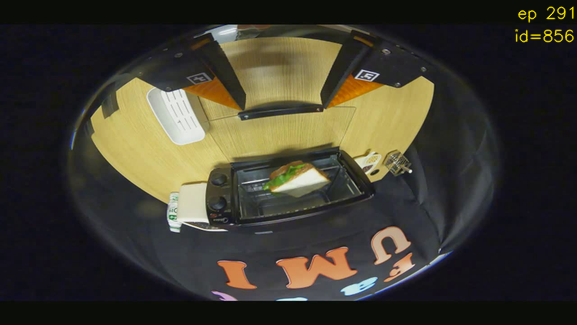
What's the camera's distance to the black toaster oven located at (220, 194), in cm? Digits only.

27.8

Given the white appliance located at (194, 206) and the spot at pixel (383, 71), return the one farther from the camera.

white appliance located at (194, 206)

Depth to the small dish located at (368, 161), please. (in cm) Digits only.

51.3

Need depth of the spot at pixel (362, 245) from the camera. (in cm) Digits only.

59.9

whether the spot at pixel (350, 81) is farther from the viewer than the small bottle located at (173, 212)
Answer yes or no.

No

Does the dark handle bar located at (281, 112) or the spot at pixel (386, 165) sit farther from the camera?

spot at pixel (386, 165)

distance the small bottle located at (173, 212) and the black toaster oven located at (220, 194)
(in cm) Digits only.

28.4

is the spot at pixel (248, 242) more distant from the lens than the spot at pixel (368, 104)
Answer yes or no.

Yes

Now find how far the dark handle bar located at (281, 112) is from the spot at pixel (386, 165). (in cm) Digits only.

61.5

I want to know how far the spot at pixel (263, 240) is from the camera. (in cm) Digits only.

63.8

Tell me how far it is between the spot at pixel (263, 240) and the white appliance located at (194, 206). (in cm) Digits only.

47.7

